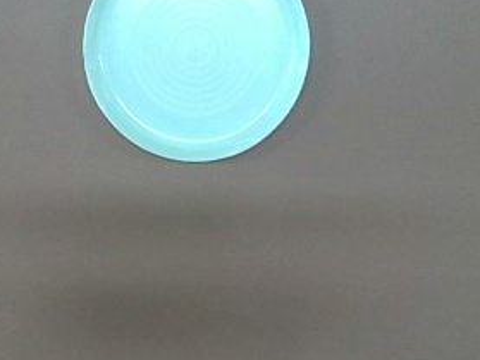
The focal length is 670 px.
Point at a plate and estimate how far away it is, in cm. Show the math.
Location: (196, 30)
Edge pixels: (85, 46), (308, 46)
Size in the image = 308 - 85 = 223 px
True size ≈ 18.2 cm
Distance = focal length × true size / size in the image = 670 × 18.2 / 223 = 54.7 cm
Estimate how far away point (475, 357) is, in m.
0.595
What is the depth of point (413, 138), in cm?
55.9
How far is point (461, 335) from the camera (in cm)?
59.2
